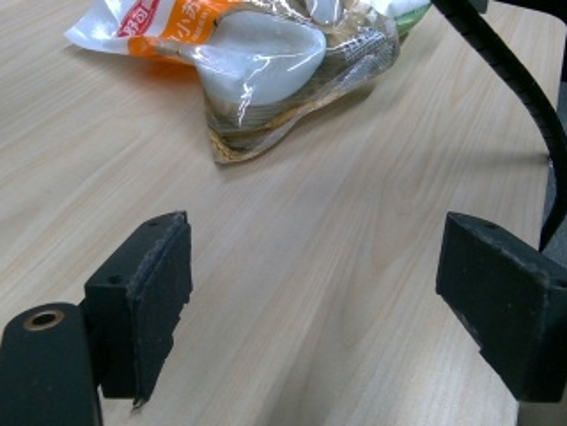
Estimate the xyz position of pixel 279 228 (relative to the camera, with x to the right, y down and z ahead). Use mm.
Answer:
(-2, 8, 197)

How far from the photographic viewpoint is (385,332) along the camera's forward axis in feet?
0.541

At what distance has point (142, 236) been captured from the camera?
0.085 metres

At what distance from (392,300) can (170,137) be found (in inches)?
6.26

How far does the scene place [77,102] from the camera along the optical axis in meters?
0.253

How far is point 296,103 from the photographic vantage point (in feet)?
0.740

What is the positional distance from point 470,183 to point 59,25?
337 mm

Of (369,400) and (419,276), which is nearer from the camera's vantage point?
(369,400)

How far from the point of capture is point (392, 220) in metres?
0.203

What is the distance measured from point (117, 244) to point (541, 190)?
0.234 m

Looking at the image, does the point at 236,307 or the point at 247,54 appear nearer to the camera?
the point at 236,307

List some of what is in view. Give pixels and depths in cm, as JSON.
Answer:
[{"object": "counter", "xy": [39, 178], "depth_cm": 21.1}]

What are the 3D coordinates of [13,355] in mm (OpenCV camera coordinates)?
(-40, 21, 56)

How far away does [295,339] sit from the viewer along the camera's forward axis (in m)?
0.162

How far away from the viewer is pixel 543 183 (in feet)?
0.739

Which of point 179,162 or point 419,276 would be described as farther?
point 179,162

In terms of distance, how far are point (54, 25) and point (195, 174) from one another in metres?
0.216

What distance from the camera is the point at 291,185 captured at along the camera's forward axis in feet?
0.707
